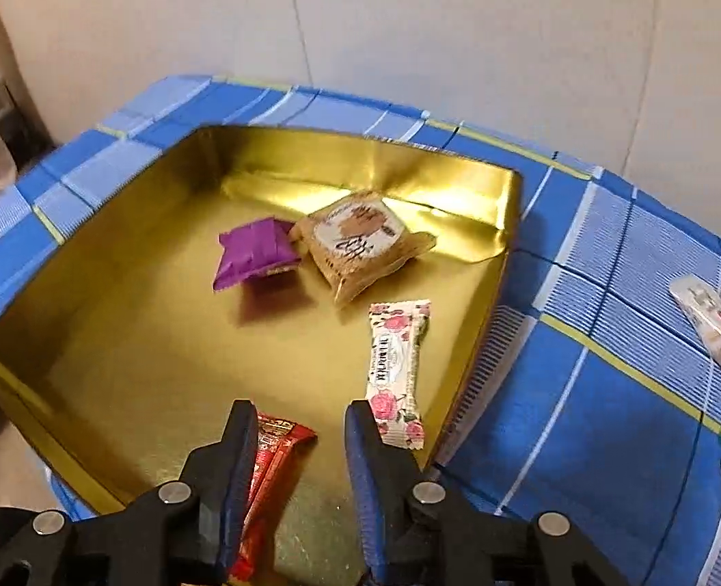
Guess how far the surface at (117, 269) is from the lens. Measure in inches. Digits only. 11.8
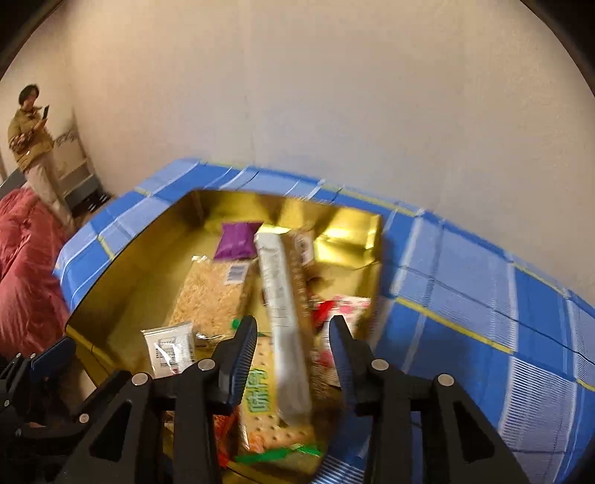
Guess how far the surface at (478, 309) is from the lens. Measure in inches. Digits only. 7.7
